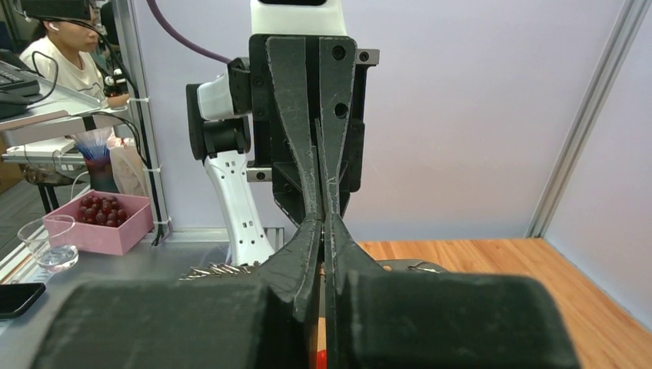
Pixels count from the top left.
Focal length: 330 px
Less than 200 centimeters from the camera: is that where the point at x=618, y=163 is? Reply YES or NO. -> YES
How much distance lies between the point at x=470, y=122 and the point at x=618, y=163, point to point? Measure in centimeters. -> 32.7
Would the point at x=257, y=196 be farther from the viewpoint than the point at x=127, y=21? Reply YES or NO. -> YES
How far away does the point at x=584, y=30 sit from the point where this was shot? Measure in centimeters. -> 71.9
